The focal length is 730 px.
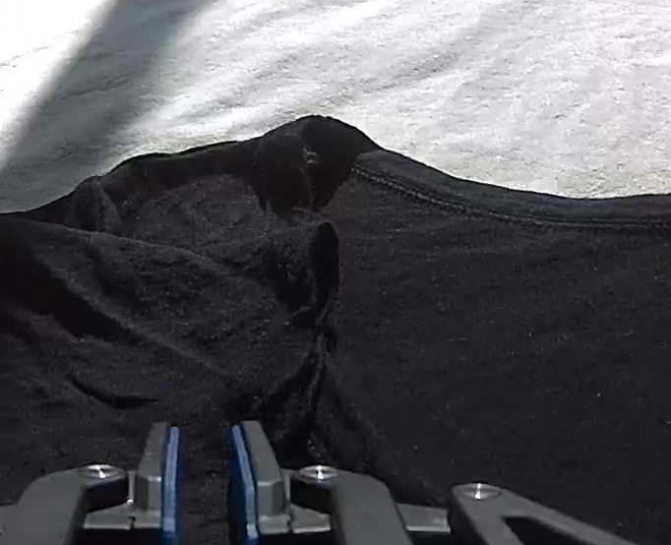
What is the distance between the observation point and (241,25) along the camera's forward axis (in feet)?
1.055

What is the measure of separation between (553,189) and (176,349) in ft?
0.397

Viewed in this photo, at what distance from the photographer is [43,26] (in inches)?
14.40

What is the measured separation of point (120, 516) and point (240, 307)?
0.358 ft

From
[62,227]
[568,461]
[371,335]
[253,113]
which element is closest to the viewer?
[568,461]

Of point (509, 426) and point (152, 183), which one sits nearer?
point (509, 426)

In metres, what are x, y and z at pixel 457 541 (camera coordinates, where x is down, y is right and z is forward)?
(0.032, 0.015, 0.083)

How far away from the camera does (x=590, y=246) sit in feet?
0.636

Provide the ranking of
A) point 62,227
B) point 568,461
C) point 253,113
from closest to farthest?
point 568,461, point 62,227, point 253,113

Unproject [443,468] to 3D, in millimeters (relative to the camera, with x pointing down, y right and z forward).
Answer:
(43, 25, 157)

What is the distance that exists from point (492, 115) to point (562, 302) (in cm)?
8.8

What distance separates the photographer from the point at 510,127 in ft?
0.792

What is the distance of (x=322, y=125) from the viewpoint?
0.233 m

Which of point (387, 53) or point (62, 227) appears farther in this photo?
point (387, 53)

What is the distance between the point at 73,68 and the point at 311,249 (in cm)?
18.9

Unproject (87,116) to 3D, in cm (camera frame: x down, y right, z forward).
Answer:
(-6.5, -10.2, 28.7)

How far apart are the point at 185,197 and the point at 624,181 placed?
14.1cm

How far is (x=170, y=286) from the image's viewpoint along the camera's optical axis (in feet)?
0.669

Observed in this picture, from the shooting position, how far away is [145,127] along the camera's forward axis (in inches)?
10.77

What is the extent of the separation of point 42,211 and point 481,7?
20.1cm

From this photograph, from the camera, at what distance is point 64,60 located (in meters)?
0.330

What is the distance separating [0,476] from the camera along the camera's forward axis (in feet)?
0.542

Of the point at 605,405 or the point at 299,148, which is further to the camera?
the point at 299,148
